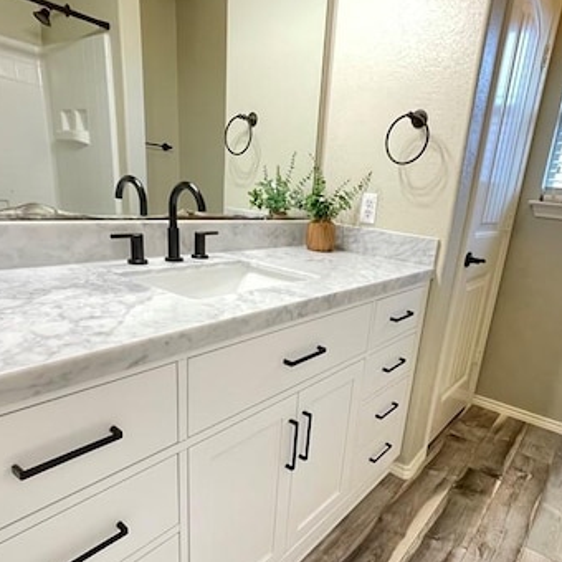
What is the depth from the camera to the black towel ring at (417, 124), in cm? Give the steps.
Edge pixels: (408, 111), (407, 165)
Real size across the view ≈ 19.1 cm
Size in the image = √((408 − 407)² + (165 − 111)²) = 54 px
Focal length ≈ 430 px
Depth = focal length × real size ÷ size in the image = 430 × 19.1 ÷ 54 = 152.1 cm
